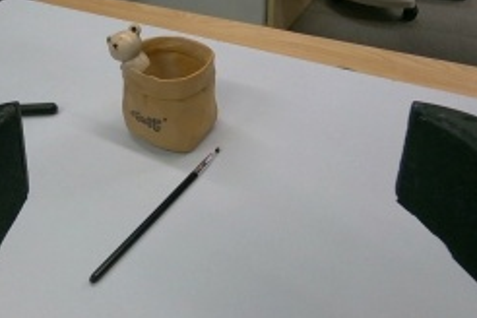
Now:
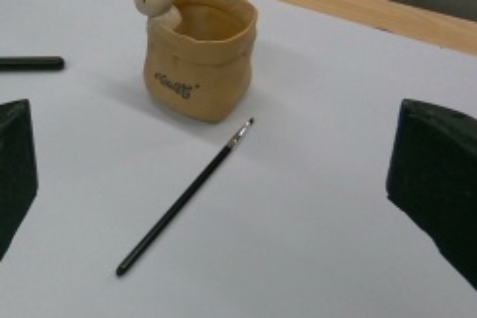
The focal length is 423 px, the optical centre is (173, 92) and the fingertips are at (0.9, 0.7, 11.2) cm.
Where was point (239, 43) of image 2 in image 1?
[198, 80]
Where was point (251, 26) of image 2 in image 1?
[207, 65]
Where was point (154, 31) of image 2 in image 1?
[126, 74]
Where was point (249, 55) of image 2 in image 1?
[210, 91]
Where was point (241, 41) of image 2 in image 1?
[200, 78]
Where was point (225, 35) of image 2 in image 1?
[186, 74]
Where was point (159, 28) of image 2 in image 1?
[131, 71]
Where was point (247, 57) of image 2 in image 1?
[208, 92]
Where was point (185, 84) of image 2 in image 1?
[155, 118]
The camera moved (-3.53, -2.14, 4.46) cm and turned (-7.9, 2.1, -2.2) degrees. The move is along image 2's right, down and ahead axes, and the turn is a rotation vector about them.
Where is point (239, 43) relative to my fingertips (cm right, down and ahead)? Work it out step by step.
In image 1: (198, 80)
Lens distortion: small
Without the rotation = (198, 80) rotated by (7.9, -2.1, 2.2) degrees = (184, 22)
Parallax in x = 184 − 239 = -55 px
Pixels from centre = 184 − 173 = 11 px
Depth = (focal length × move right − pixels from centre × move ahead) / parallax = (423 × (-3.53) − 11 × 4.46) / (-55) = (-1493.19 − 49.06) / (-55) = -1542.25 / (-55) = 28.0 cm
Right of the camera = (x − centre x) × depth / focal length = (239 − 173) × 28.0 / 423 = 4.4 cm
Down from the camera = (y − centre y) × depth / focal length = (43 − 92) × 28.0 / 423 = -3.2 cm
Offset = (right, down, depth) − fingertips = (4.4, -3.2, 28.0) − (0.9, 0.7, 11.2) = (3.5, -3.9, 16.8) cm
Would the fingertips close on that exact spot? no
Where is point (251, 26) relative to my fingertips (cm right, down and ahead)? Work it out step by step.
In image 1: (207, 65)
Lens distortion: small
Without the rotation = (207, 65) rotated by (7.9, -2.1, 2.2) degrees = (194, 7)
Parallax in x = 194 − 251 = -57 px
Pixels from centre = 194 − 173 = 21 px
Depth = (focal length × move right − pixels from centre × move ahead) / parallax = (423 × (-3.53) − 21 × 4.46) / (-57) = (-1493.19 − 93.66) / (-57) = -1586.85 / (-57) = 27.8 cm
Right of the camera = (x − centre x) × depth / focal length = (251 − 173) × 27.8 / 423 = 5.1 cm
Down from the camera = (y − centre y) × depth / focal length = (26 − 92) × 27.8 / 423 = -4.3 cm
Offset = (right, down, depth) − fingertips = (5.1, -4.3, 27.8) − (0.9, 0.7, 11.2) = (4.2, -5.0, 16.6) cm
Would the fingertips close on that exact spot? no
